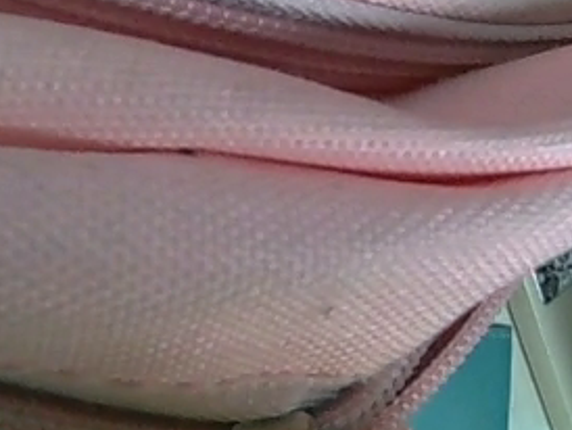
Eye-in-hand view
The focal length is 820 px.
Can you tell if point (72, 301) is more than 1.2 inches away from the camera?
Yes.
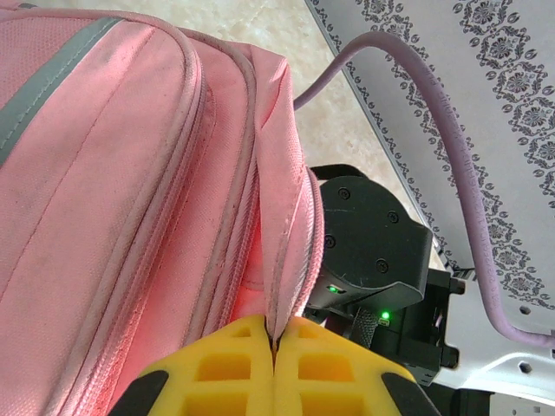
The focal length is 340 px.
Can you tell if point (134, 80) is more than 2 inches away from the camera?
Yes.
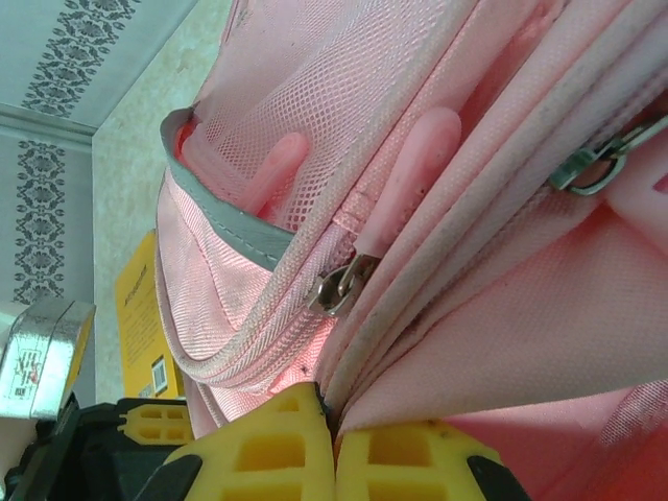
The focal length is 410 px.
Can you tell if point (129, 225) is more than 60 inches away from the camera?
No.
